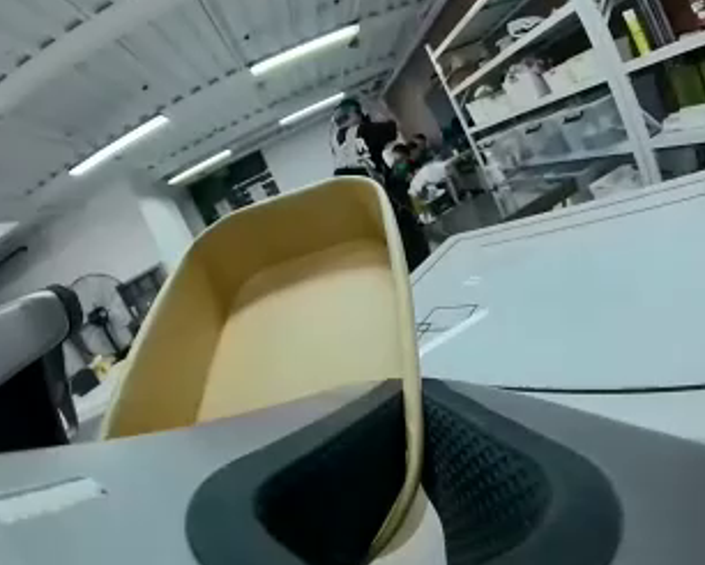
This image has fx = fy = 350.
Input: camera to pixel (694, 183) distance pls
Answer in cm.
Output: 44.3
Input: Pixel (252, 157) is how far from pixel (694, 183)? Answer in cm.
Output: 553.0
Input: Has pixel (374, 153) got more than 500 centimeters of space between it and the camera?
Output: nope
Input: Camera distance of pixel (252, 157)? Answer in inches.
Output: 204.4
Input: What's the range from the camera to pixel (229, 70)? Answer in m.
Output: 3.517
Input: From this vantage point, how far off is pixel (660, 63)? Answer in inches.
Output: 50.7
